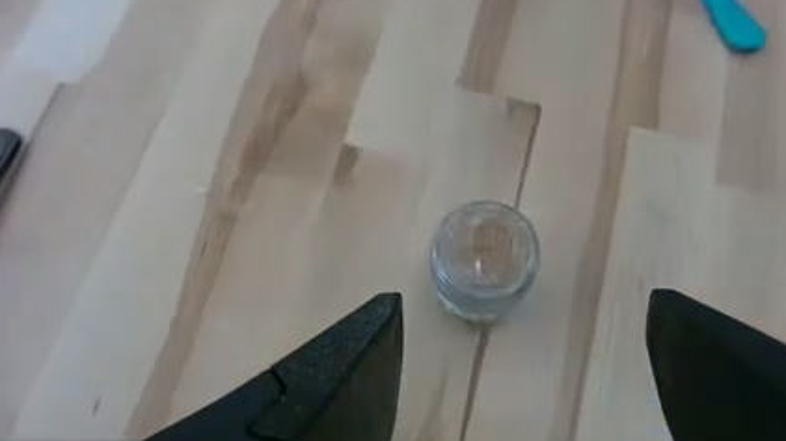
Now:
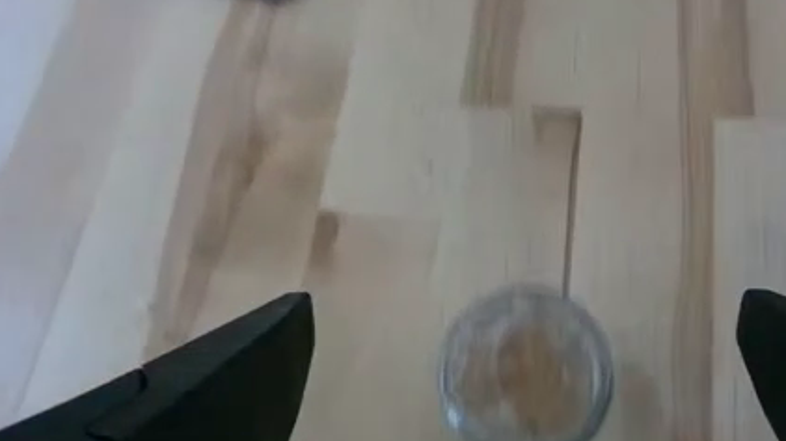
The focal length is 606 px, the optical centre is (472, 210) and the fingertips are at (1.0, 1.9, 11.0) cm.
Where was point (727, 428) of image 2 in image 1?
[604, 329]
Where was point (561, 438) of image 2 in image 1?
[505, 290]
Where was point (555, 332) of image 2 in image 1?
[511, 224]
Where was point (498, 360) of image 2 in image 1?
[473, 235]
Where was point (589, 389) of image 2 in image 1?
[525, 262]
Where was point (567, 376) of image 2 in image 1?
[514, 249]
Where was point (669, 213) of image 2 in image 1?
[590, 186]
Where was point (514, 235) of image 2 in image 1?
[483, 181]
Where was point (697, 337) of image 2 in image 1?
[593, 276]
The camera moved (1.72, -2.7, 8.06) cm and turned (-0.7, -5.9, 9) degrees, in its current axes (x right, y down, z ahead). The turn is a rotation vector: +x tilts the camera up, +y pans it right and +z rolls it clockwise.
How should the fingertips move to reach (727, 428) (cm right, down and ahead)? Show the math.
Match in image 1: (604, 329)
Lens distortion: small
Corrected for the turn = (604, 329) rotated by (0.7, 5.9, -9) degrees = (688, 297)
Disparity in y = 297 - 428 = -131 px
Pixels from centre = 297 - 210 = 87 px
Depth = (focal length × move down - pixels from centre × move ahead) / disparity = (606 × (-2.7) - 87 × 8.06) / (-131) = (-1636.2 - 701.22) / (-131) = -2337.42 / (-131) = 17.8 cm
Right of the camera = (x - centre x) × depth / focal length = (727 - 472) × 17.8 / 606 = 7.5 cm
Down from the camera = (y - centre y) × depth / focal length = (428 - 210) × 17.8 / 606 = 6.4 cm
From the fingertips = (right, down, depth) - fingertips = (7.5, 6.4, 17.8) - (1.0, 1.9, 11.0) = (6.5, 4.5, 6.8) cm
Between the fingers? no
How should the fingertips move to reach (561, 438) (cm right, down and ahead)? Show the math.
Match in image 1: (505, 290)
Lens distortion: small
Corrected for the turn = (505, 290) rotated by (0.7, 5.9, -9) degrees = (580, 272)
Disparity in y = 272 - 438 = -166 px
Pixels from centre = 272 - 210 = 62 px
Depth = (focal length × move down - pixels from centre × move ahead) / disparity = (606 × (-2.7) - 62 × 8.06) / (-166) = (-1636.2 - 499.72) / (-166) = -2135.92 / (-166) = 12.9 cm
Right of the camera = (x - centre x) × depth / focal length = (561 - 472) × 12.9 / 606 = 1.9 cm
Down from the camera = (y - centre y) × depth / focal length = (438 - 210) × 12.9 / 606 = 4.9 cm
From the fingertips = (right, down, depth) - fingertips = (1.9, 4.9, 12.9) - (1.0, 1.9, 11.0) = (0.9, 3.0, 1.9) cm
Between the fingers? no
